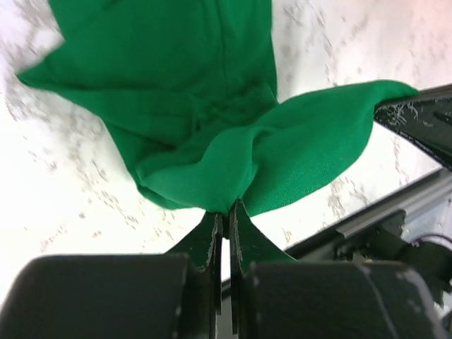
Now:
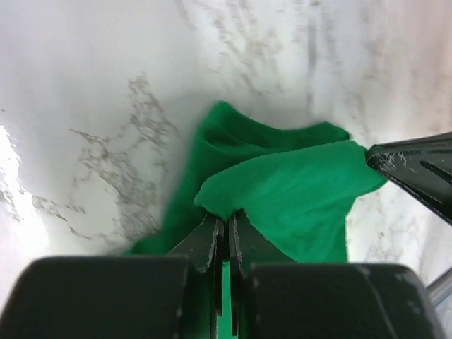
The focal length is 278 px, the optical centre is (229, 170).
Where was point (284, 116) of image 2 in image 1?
out of view
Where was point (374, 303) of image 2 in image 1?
on the gripper
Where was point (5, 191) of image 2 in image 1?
out of view
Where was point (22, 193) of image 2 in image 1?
out of view
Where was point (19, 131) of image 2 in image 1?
out of view
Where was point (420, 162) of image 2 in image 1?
moved
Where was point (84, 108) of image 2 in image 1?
out of view
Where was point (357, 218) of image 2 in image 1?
[295, 48]
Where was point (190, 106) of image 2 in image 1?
out of view
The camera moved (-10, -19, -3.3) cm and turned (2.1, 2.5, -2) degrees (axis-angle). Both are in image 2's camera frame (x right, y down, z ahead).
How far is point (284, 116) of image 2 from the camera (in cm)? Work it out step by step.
Same point in image 1: out of view, so can't triangulate
Depth ~ 24.8 cm
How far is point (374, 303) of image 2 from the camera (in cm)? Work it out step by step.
Same point in image 1: it moves with the camera, so can't triangulate
Depth ~ 3.1 cm
